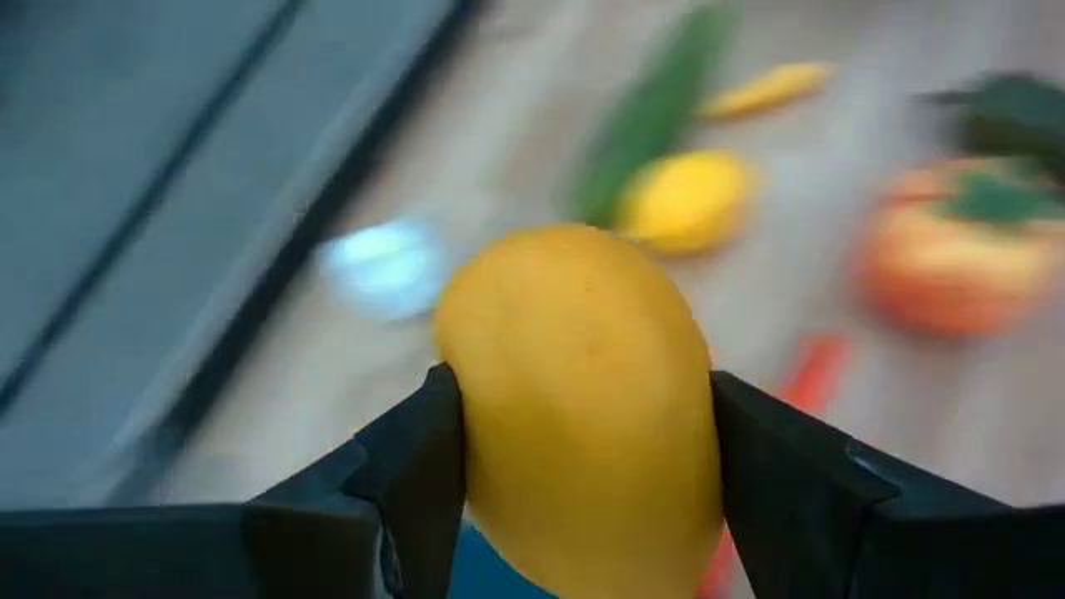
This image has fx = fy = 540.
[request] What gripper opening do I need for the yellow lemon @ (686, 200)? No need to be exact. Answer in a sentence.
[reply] The width across the yellow lemon @ (686, 200) works out to 6cm.
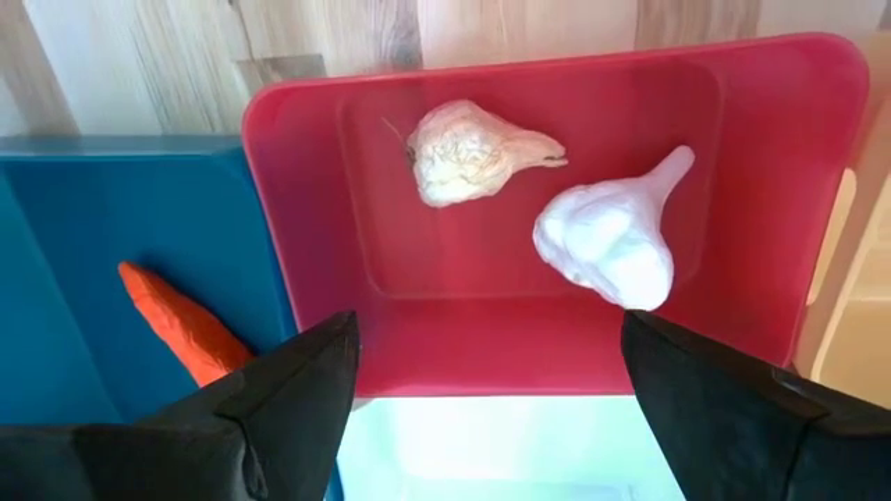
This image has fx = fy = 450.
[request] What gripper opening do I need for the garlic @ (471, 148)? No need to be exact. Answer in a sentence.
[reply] The width across the garlic @ (471, 148) works out to 3cm.
